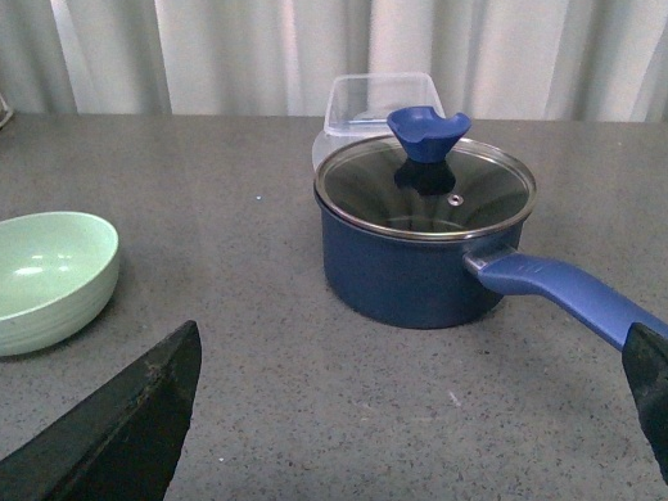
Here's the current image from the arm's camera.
Does the green bowl at (x=32, y=278) come after or before the image centre in a right-to-left scan? Answer: After
Stitching this image onto the right end of a panorama, would the green bowl at (x=32, y=278) sit nearer the stitch line than the far edge? Answer: Yes
Suppose the image is mirrored across its horizontal midline. Is the long blue handle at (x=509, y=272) then right or left of centre? Answer: Right
